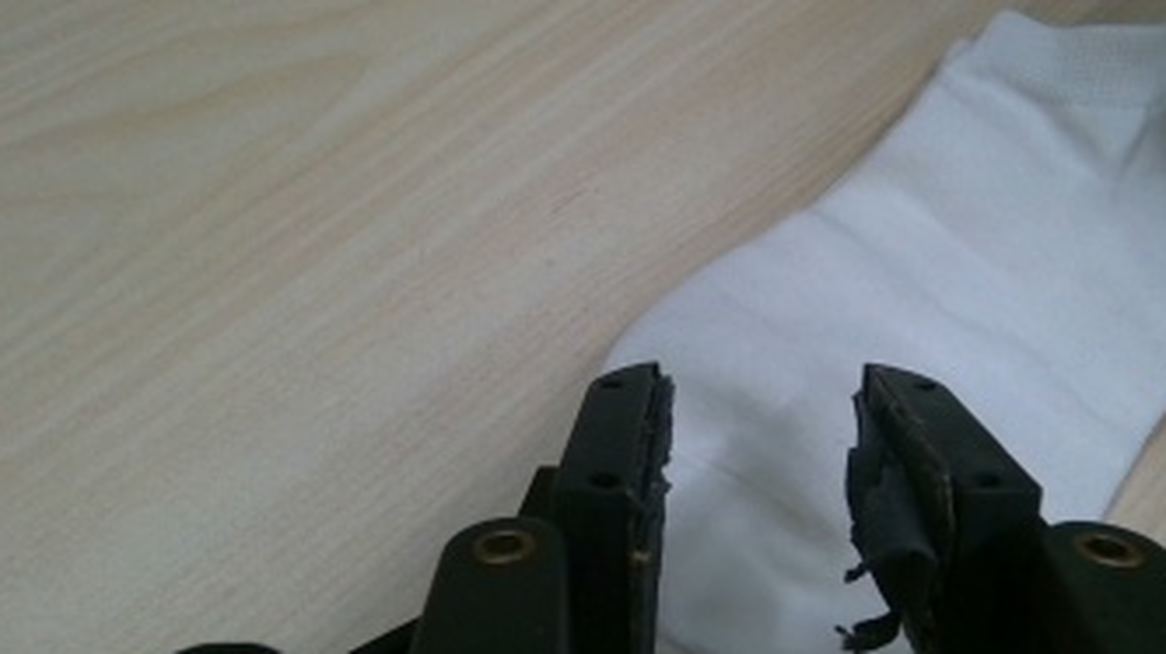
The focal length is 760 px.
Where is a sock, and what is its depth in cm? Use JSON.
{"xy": [1066, 229], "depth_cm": 17.4}
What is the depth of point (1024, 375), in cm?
15.7
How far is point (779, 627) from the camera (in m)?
0.13
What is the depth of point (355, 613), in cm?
12.3
